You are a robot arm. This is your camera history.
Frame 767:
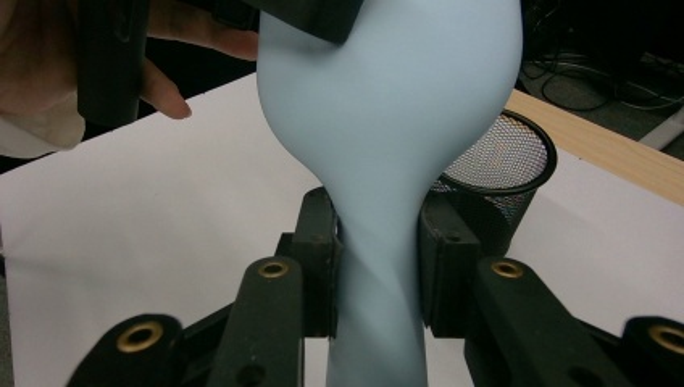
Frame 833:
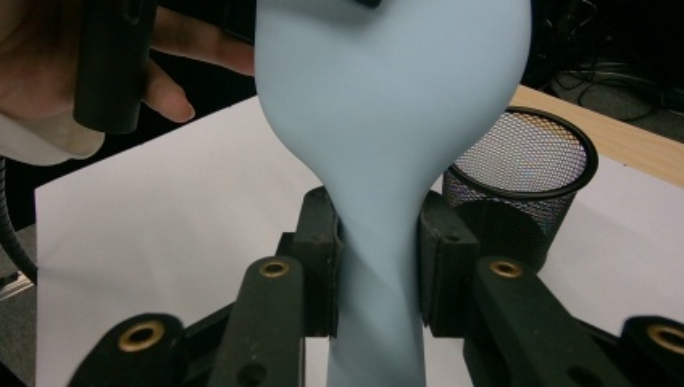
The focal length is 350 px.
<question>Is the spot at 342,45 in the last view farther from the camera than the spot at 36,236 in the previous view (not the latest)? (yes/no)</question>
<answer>No</answer>
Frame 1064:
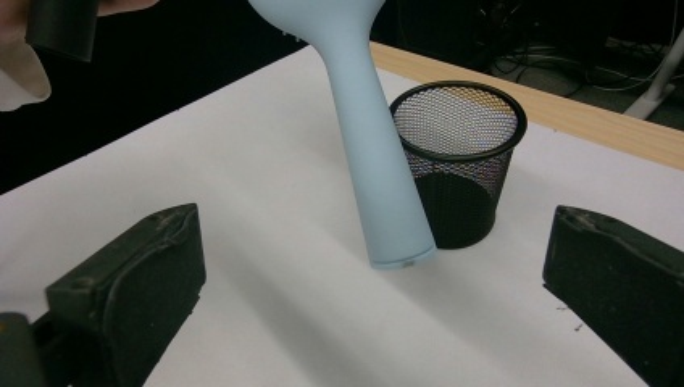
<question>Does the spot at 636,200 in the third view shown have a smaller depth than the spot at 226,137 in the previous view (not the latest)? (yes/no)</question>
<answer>Yes</answer>
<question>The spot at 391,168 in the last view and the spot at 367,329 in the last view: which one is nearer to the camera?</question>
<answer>The spot at 391,168 in the last view</answer>
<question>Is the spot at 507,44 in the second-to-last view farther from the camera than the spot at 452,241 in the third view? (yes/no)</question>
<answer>No</answer>
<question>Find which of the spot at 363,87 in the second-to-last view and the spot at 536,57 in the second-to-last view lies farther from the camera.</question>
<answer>The spot at 536,57 in the second-to-last view</answer>
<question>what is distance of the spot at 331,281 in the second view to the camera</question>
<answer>7.6 centimetres</answer>
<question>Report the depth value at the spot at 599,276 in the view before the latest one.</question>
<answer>25.1 centimetres</answer>
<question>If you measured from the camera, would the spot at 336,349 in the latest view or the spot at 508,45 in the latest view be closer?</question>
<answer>The spot at 336,349 in the latest view</answer>
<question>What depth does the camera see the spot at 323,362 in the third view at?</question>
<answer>22.9 centimetres</answer>
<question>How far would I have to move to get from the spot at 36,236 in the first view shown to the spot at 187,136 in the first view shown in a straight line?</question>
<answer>17.9 centimetres</answer>
